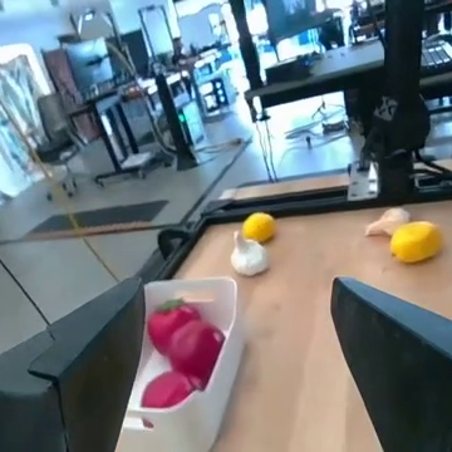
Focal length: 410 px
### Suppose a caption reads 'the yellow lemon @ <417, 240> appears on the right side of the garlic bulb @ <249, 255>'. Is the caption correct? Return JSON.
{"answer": "yes"}

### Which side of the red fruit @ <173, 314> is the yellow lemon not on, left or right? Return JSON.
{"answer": "left"}

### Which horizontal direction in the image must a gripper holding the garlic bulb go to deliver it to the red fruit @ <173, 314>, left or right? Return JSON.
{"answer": "left"}

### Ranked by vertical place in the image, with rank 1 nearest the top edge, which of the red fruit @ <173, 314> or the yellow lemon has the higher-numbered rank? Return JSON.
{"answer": "the red fruit"}

